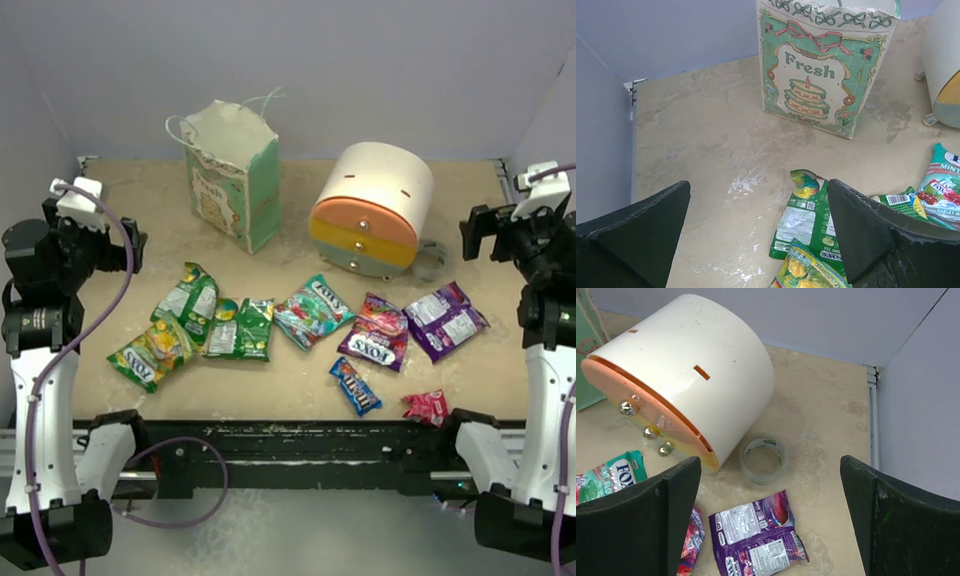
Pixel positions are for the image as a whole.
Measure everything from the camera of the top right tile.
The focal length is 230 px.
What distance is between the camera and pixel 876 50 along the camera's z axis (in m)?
0.306

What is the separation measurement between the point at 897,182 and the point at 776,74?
1.004ft

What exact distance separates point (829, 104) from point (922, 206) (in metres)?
0.236

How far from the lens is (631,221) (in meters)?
0.085

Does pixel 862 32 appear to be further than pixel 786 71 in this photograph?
No

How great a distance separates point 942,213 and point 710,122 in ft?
1.577

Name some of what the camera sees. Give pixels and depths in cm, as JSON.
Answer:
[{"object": "green packet", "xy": [798, 221], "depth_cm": 38.9}]

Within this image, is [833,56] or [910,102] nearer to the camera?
[833,56]

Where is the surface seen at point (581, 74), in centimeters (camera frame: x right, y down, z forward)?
(-38.2, -14.4, 46.4)

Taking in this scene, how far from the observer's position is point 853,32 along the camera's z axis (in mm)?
290

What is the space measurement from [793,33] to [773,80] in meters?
0.117

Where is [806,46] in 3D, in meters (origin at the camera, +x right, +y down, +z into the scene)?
(0.050, -0.141, 0.331)

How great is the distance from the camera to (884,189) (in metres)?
0.440

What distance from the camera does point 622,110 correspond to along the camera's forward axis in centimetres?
57.3

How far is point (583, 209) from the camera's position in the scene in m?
0.374

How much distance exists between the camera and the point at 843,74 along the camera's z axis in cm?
34.5

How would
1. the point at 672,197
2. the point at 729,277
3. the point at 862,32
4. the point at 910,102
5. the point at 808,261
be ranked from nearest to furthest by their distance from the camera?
the point at 672,197 → the point at 862,32 → the point at 808,261 → the point at 729,277 → the point at 910,102

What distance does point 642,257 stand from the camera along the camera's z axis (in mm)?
93
